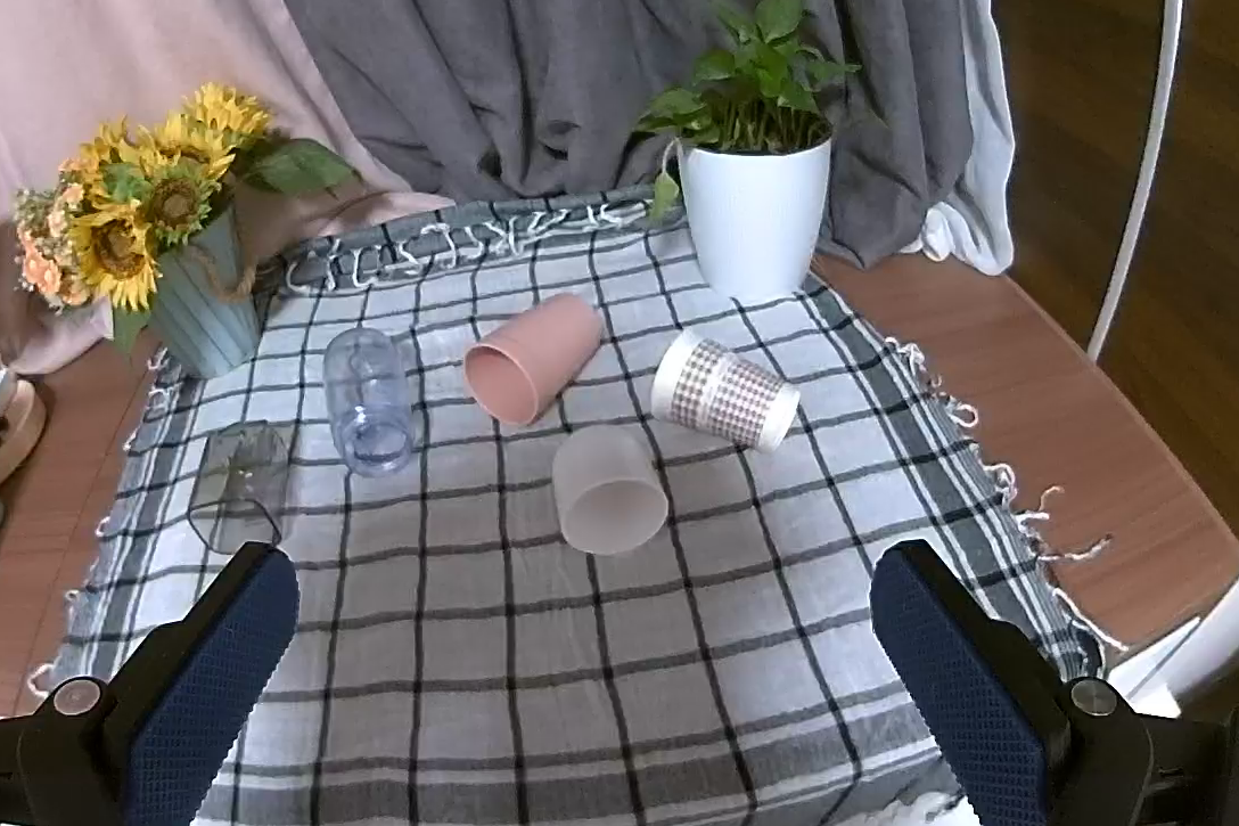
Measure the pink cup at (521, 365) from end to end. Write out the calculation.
Real span ≈ 12.1 cm
Edge pixels: (481, 406), (585, 302)
Span in the image = √((585 - 481)² + (406 - 302)²) = 147 px
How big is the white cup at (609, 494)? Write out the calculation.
Real span ≈ 8.5 cm
Edge pixels: (596, 428), (621, 553)
Span in the image = √((621 - 596)² + (553 - 428)²) = 127 px
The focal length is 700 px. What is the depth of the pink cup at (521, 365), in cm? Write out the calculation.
Distance from the camera = focal length × real span / span in the image = 700 × 12.1 / 147 = 57.6 cm
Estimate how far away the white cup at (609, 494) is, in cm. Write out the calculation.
Distance from the camera = focal length × real span / span in the image = 700 × 8.5 / 127 = 46.9 cm
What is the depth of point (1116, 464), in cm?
43.0
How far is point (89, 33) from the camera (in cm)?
53.5
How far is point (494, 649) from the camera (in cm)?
39.8
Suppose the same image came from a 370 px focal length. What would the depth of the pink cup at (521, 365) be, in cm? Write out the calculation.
Distance from the camera = focal length × real span / span in the image = 370 × 12.1 / 147 = 30.5 cm
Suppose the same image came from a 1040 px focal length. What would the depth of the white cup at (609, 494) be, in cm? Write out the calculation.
Distance from the camera = focal length × real span / span in the image = 1040 × 8.5 / 127 = 69.6 cm
